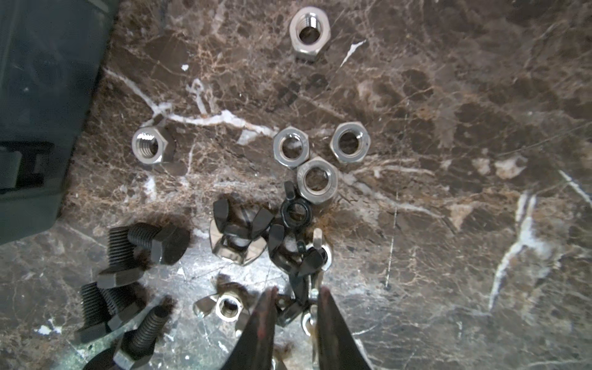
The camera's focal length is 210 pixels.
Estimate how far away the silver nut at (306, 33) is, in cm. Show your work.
True size ≈ 2.2 cm
Edge pixels: (290, 37), (330, 29)
Apparent size = √((330 − 290)² + (37 − 29)²) = 41 px
Depth = focal length × true size / apparent size = 210 × 2.2 / 41 = 11.3 cm
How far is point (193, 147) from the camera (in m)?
0.135
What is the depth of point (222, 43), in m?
0.126
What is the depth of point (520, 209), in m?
0.122
